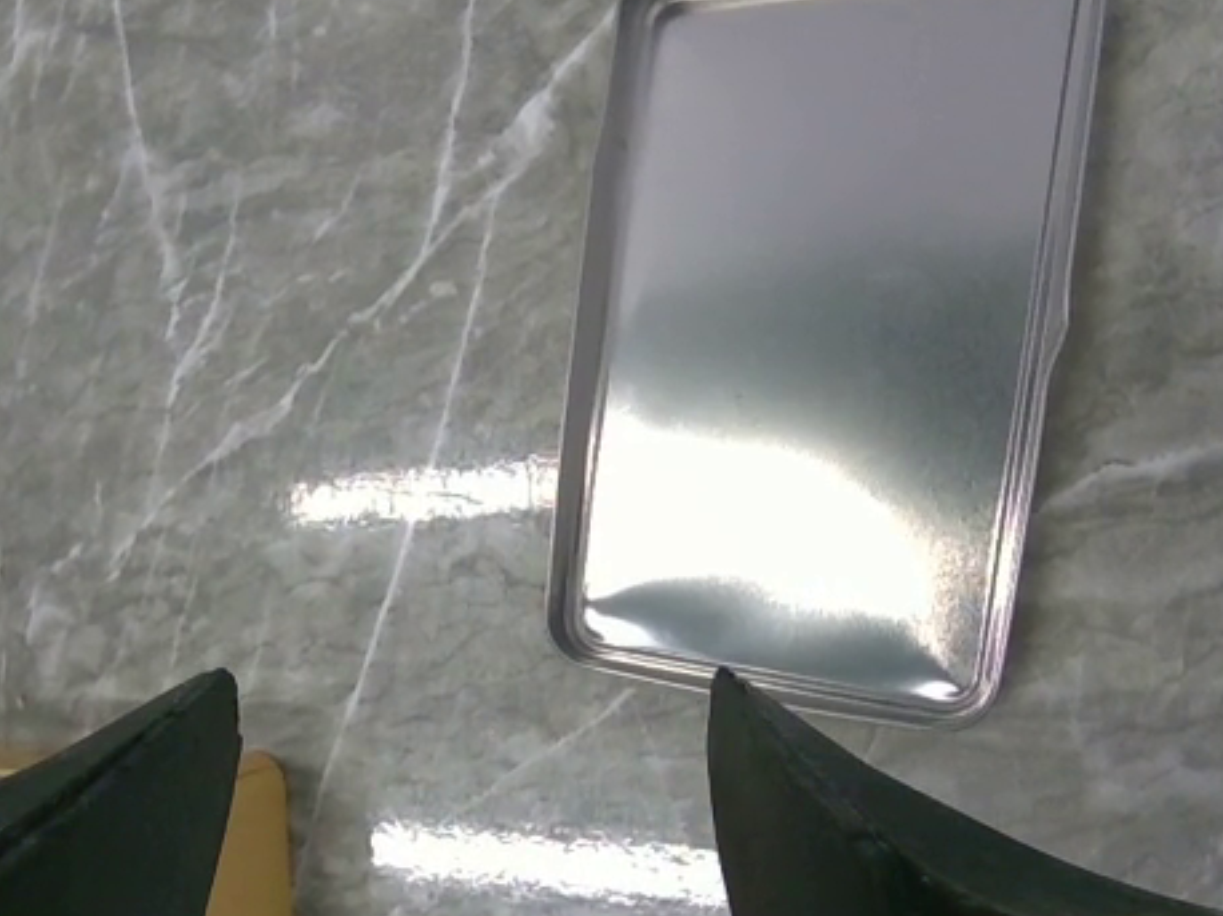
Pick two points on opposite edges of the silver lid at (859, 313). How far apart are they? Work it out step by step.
Actual size ≈ 12.5 cm
Edge pixels: (583, 279), (1062, 338)
Size in pixels = sqrt((1062 - 583)^2 + (338 - 279)^2) = 483 px
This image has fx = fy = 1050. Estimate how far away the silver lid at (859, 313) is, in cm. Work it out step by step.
Depth = focal length * actual size / size in pixels = 1050 * 12.5 / 483 = 27.2 cm
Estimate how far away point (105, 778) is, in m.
0.10
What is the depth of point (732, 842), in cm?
12.9
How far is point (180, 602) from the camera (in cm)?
36.8
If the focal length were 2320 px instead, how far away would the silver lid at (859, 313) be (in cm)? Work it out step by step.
Depth = focal length * actual size / size in pixels = 2320 * 12.5 / 483 = 60.0 cm
